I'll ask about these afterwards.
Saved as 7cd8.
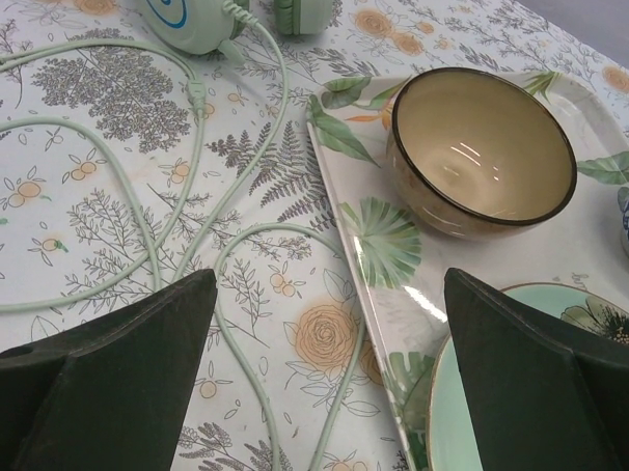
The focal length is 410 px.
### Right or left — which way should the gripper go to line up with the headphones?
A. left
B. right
A

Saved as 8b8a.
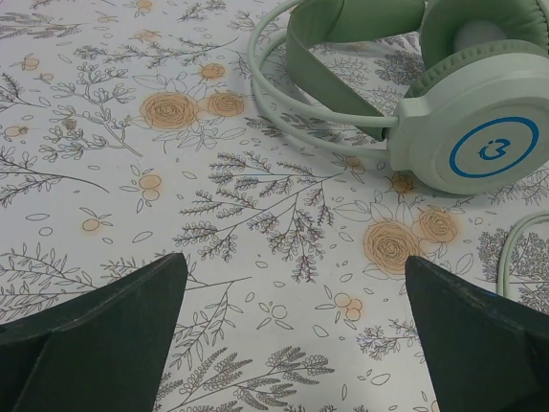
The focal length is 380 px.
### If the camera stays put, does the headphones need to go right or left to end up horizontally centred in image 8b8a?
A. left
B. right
A

